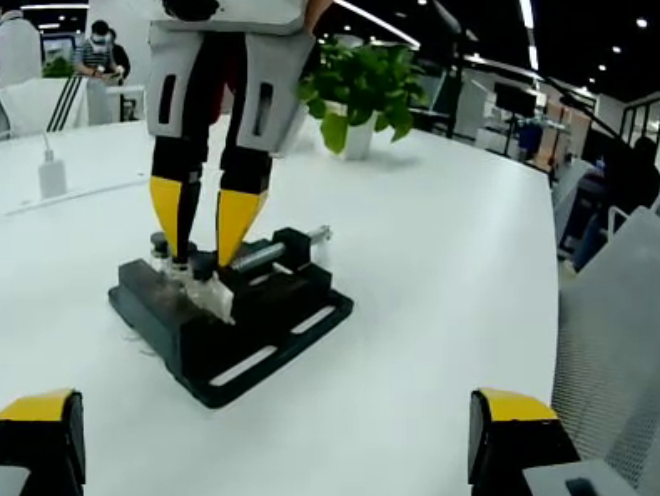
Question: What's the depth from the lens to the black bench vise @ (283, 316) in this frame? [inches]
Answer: 9.8 inches

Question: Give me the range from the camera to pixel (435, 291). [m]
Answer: 0.344 metres

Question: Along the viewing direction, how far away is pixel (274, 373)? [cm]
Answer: 21.2 centimetres

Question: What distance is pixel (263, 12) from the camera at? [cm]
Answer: 11.6 centimetres

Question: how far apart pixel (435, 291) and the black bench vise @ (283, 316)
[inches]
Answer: 6.6 inches

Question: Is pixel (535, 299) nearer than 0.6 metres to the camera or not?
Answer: yes

